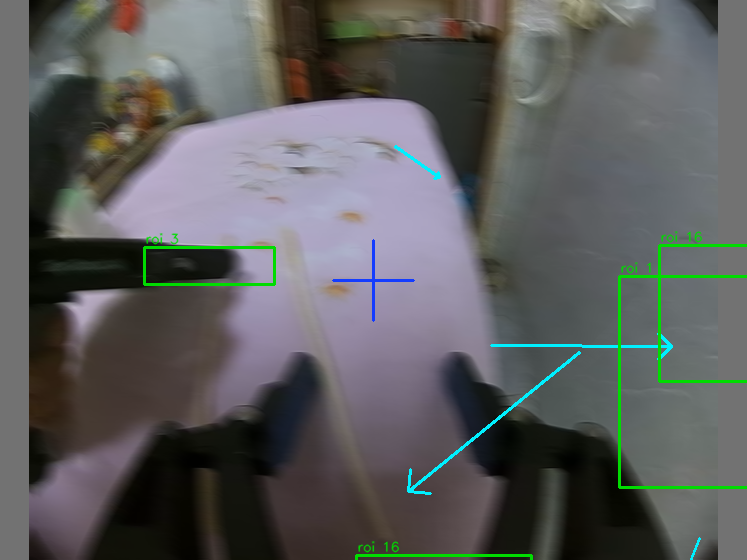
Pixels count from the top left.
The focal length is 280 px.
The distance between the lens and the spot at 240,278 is 6.4 inches.
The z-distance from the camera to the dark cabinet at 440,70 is 34.2 inches.
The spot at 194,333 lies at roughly 5.4 inches from the camera.
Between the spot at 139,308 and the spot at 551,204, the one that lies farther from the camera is the spot at 551,204.
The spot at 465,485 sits 3.4 inches from the camera.
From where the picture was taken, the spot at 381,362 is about 4.9 inches away.
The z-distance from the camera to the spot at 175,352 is 5.0 inches.
